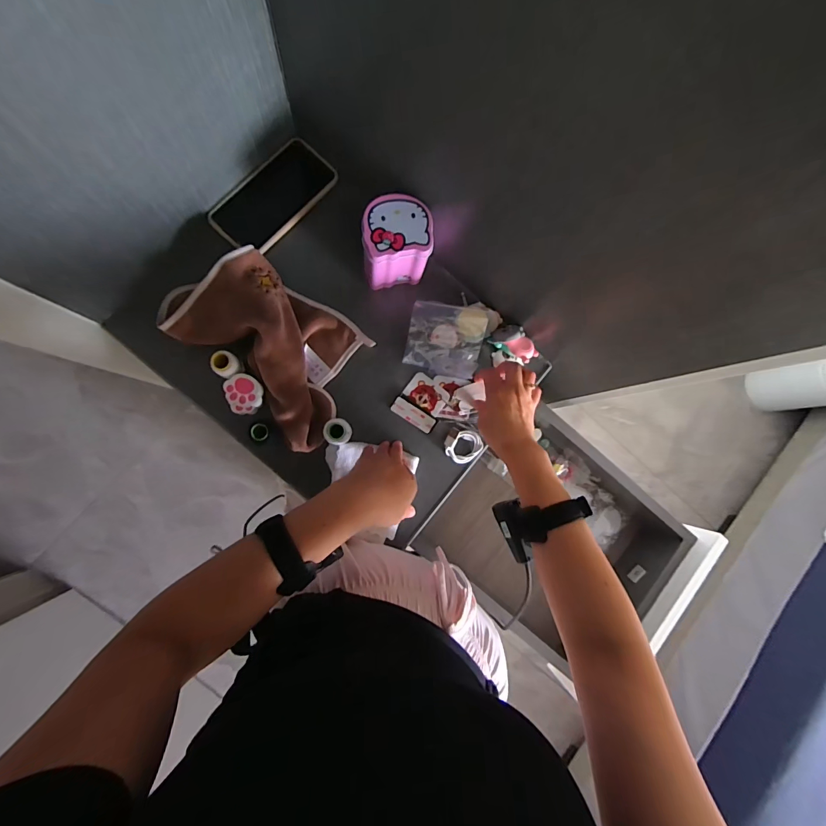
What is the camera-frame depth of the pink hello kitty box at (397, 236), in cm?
48.1
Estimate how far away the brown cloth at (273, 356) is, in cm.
47.6
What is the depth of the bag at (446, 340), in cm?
51.9
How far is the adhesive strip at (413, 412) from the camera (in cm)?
51.8
